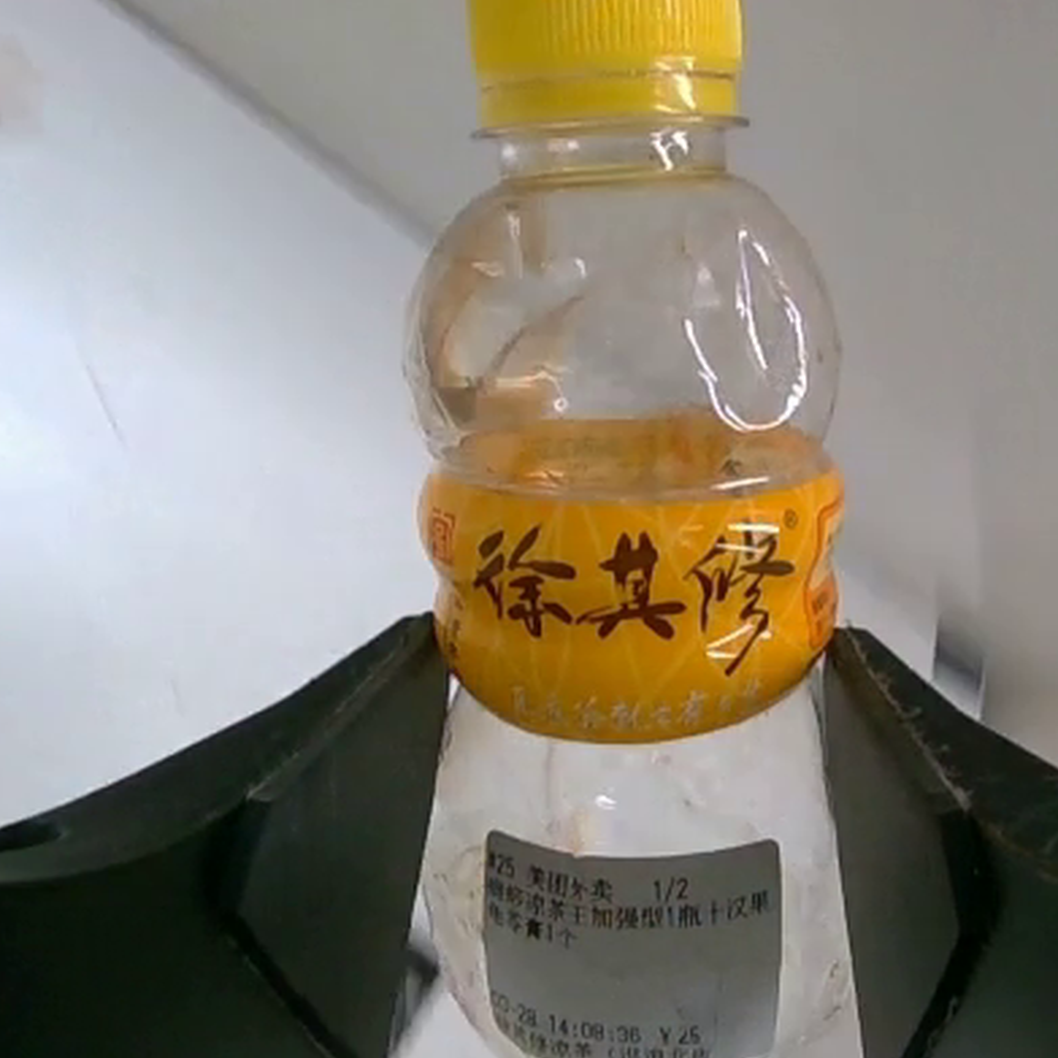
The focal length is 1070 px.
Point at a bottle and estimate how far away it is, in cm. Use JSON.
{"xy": [623, 328], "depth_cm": 11.6}
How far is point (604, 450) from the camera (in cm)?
11.6
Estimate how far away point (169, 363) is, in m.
0.34
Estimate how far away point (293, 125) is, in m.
0.38
